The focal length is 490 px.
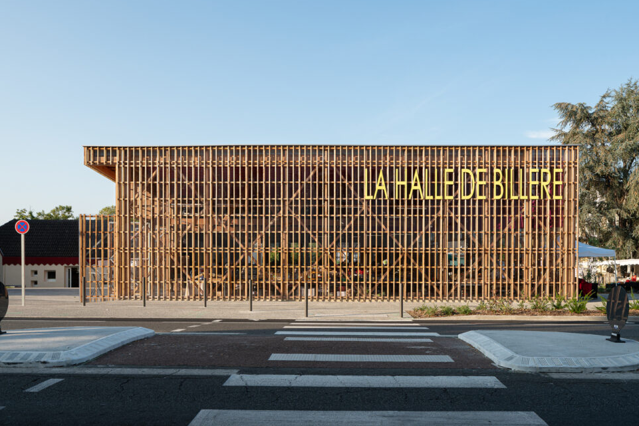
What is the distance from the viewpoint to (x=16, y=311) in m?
17.3

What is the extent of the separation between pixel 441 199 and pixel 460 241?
6.79 feet

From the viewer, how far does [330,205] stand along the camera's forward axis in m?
21.8

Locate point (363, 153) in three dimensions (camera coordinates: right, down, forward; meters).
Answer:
(1.96, -2.63, 21.75)

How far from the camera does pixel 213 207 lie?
2206 cm

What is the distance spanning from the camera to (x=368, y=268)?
2142 cm

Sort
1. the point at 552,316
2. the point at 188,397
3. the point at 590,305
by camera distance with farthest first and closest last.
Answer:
1. the point at 590,305
2. the point at 552,316
3. the point at 188,397

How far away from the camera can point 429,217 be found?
2155 centimetres

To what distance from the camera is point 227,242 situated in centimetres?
2209

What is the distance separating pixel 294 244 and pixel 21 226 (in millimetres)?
10688

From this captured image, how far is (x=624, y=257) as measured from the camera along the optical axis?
119 ft

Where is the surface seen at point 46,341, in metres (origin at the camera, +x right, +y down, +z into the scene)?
(-5.03, 2.38, 9.29)

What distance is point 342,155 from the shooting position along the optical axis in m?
21.7

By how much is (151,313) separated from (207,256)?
521 centimetres

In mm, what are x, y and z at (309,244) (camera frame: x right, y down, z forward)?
(-431, 1391, 21811)

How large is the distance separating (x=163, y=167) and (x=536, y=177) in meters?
16.6

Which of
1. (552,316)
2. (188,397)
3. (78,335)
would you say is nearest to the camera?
(188,397)

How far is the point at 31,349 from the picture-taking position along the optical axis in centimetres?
860

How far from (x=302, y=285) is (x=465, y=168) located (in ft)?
29.1

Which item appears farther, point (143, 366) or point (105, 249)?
point (105, 249)

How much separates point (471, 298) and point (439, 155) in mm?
6411

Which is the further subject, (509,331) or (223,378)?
(509,331)
